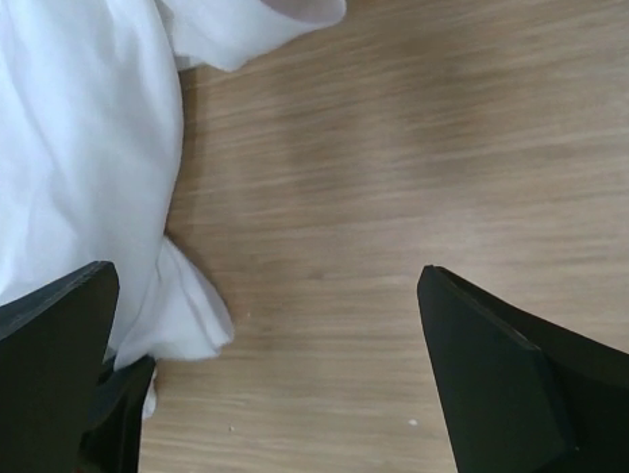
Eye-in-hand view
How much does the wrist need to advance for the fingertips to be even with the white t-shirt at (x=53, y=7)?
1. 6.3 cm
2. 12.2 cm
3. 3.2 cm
2.
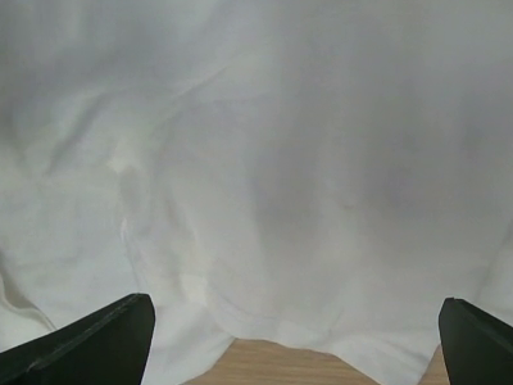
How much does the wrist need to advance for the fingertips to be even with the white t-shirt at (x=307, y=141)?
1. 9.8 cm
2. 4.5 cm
1.
